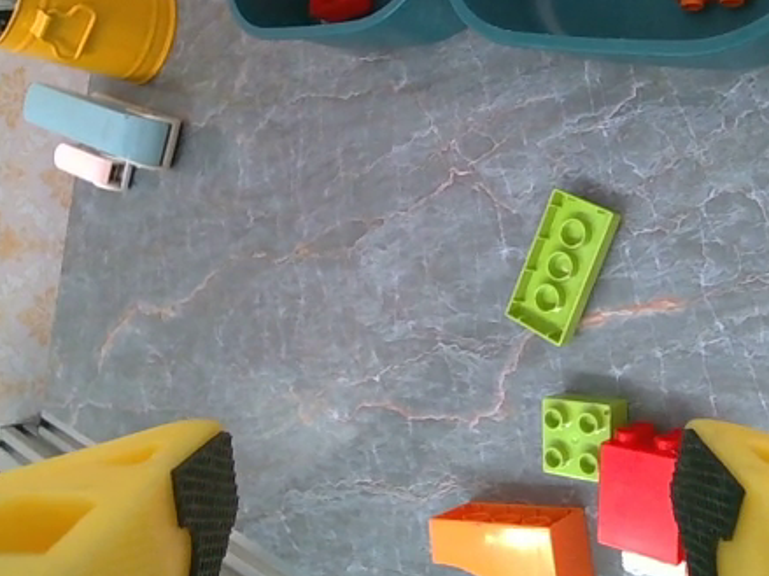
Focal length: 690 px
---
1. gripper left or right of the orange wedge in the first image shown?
left
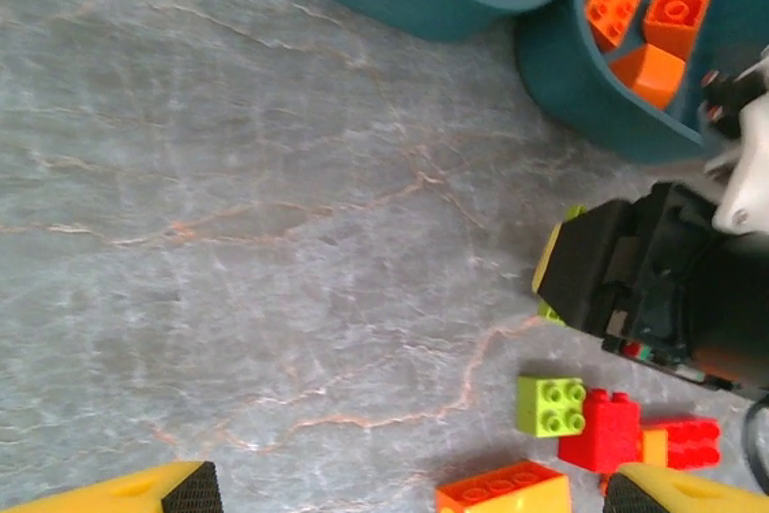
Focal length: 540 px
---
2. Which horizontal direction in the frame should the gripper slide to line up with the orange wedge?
right
